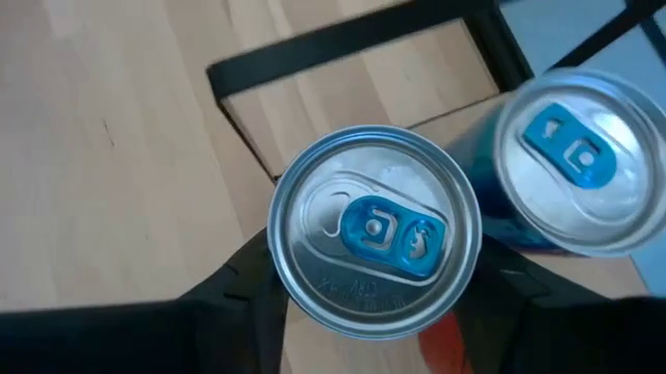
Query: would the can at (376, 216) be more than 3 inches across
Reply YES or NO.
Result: NO
